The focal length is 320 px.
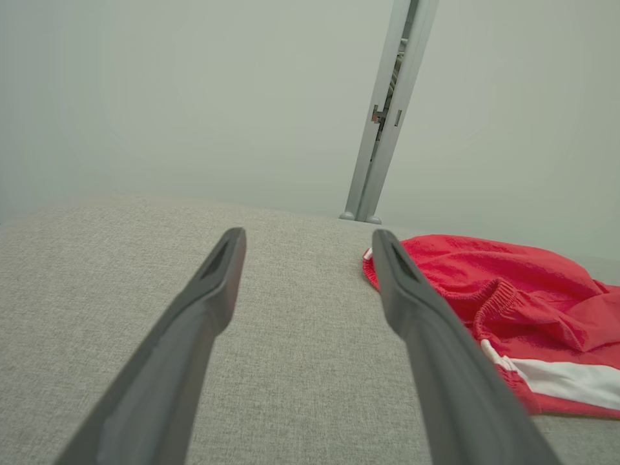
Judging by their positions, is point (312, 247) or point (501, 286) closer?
point (501, 286)

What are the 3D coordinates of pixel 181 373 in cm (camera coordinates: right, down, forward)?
(-2.6, 2.8, 6.2)

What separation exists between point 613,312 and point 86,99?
0.907 meters

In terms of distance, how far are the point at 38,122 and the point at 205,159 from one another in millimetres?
384

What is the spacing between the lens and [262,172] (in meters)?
0.737

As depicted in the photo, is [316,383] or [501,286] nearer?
[316,383]

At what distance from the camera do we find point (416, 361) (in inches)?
2.89

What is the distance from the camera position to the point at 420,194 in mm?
777

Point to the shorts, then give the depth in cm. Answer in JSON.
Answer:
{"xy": [528, 310], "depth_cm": 24.9}

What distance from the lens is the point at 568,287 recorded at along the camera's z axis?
302mm

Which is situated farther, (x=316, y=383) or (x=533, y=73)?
(x=533, y=73)

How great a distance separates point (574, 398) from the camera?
230mm

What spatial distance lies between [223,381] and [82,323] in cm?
12.3

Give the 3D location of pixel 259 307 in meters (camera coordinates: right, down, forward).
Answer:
(-0.043, 0.065, 0.275)

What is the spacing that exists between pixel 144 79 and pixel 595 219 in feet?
3.784

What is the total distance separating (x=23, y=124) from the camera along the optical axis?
2.158 ft

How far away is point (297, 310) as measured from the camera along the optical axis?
278 millimetres

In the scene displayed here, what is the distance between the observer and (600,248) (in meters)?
0.879
